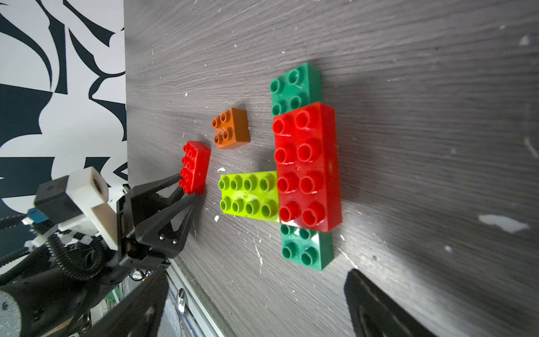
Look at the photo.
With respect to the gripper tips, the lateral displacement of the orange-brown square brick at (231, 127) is 1 inch to the left.
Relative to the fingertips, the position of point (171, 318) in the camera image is lower.
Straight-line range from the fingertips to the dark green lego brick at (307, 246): 2 inches.
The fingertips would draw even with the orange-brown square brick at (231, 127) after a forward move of 5 inches.
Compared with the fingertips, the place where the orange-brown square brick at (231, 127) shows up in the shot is higher.
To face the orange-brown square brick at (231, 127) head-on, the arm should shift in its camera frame up.
